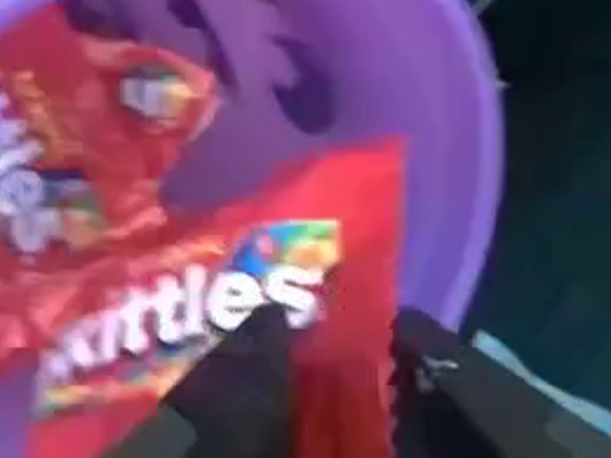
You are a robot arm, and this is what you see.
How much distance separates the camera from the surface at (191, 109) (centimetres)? 19.4 cm.
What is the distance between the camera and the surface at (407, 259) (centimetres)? 18.2 cm.
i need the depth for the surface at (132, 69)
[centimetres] 18.6 cm.
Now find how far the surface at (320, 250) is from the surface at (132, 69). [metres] 0.096 m.
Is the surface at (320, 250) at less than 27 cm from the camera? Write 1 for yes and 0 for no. 1
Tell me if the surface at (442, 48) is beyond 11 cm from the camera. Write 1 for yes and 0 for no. 1
